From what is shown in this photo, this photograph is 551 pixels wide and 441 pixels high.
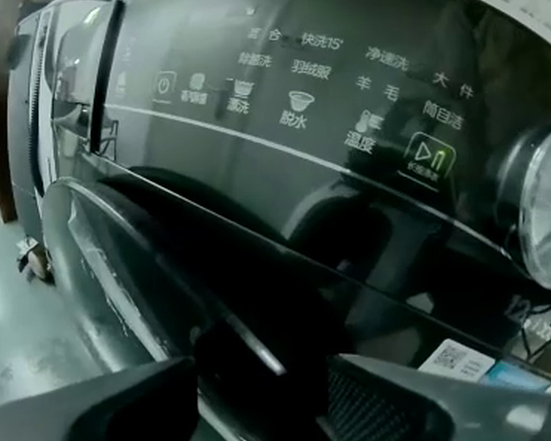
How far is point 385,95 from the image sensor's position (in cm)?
7.6

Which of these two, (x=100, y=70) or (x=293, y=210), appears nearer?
(x=293, y=210)

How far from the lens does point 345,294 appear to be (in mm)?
101

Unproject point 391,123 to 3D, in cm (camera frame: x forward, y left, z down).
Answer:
(7.7, -4.3, -3.7)

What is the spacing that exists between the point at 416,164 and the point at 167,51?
0.455 feet

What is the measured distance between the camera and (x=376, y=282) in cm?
9.4

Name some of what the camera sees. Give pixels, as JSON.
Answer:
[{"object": "round door", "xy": [227, 296]}]

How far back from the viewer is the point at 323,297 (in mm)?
104

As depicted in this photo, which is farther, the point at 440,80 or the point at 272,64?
the point at 272,64

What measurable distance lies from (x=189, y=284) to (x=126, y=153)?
0.381 feet

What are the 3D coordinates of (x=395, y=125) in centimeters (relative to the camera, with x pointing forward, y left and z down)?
(7.7, -4.5, -3.6)

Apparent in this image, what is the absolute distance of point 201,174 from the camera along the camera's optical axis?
116 mm

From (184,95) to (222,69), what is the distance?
0.026 meters

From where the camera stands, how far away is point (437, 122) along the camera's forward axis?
0.071 m

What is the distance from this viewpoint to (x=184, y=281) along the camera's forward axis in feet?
0.275

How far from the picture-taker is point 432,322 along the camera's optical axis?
0.286 ft

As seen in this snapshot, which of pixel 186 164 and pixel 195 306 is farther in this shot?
pixel 186 164

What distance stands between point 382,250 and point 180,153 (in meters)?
0.113
